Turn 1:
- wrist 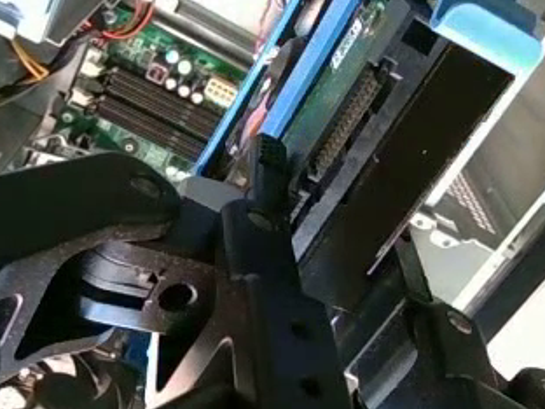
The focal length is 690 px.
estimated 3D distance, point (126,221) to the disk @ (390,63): 6 centimetres
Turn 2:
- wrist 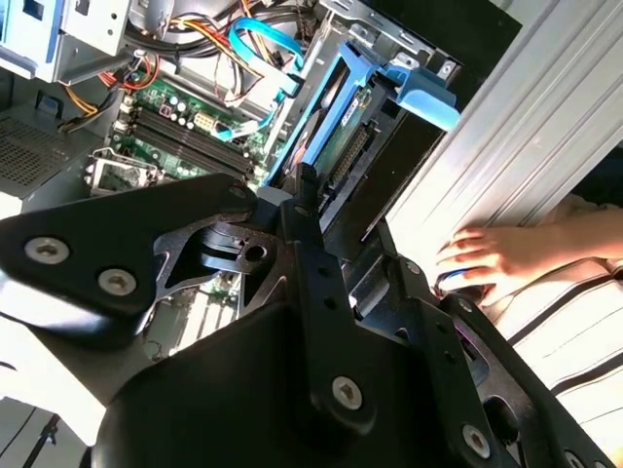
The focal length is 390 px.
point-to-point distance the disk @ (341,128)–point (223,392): 12 centimetres
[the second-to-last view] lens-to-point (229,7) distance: 44 centimetres
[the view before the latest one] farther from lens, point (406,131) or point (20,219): point (406,131)
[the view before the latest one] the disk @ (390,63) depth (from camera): 13 centimetres
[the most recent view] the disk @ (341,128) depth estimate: 16 centimetres
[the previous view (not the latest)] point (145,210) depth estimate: 11 centimetres
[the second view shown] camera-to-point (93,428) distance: 6 centimetres
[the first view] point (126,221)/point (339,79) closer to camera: point (126,221)
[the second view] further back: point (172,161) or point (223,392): point (172,161)
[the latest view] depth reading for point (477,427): 7 centimetres
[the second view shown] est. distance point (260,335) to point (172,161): 40 centimetres
